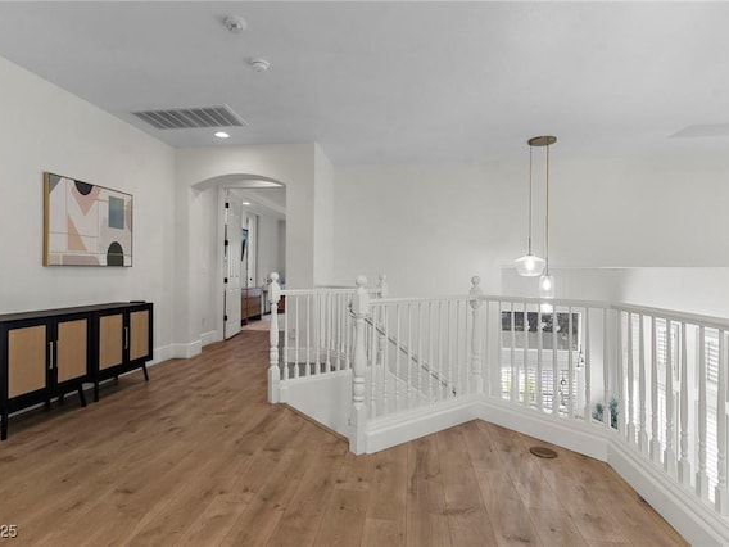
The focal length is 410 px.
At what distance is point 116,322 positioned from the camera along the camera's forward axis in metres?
3.77

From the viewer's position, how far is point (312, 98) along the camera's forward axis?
151 inches

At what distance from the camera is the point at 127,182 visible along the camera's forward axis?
4.49m

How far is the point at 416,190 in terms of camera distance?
6296mm

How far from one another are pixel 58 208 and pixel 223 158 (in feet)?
6.81

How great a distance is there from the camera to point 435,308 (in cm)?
616

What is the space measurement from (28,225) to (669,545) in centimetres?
468

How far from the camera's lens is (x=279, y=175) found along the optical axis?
518 centimetres

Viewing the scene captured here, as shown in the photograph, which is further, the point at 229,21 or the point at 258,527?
the point at 229,21

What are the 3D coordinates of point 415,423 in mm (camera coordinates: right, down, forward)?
(366, 1084, 3009)

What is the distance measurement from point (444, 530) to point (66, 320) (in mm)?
3125

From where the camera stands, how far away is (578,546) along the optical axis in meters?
1.83

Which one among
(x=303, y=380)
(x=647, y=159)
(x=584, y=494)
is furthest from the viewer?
(x=647, y=159)

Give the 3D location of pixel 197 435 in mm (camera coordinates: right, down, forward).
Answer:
(-1185, 1147, 2898)

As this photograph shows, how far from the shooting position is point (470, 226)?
6.21 meters

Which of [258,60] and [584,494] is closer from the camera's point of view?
[584,494]

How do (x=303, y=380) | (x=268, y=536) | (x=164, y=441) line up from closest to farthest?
(x=268, y=536), (x=164, y=441), (x=303, y=380)

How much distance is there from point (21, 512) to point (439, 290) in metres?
5.21

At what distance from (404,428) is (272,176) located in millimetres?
3542

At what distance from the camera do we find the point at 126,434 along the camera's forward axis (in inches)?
114

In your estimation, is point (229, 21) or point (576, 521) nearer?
point (576, 521)

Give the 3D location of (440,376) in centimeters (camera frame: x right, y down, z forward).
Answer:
(63, 86, 347)

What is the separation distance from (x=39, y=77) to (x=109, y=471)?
3260 millimetres
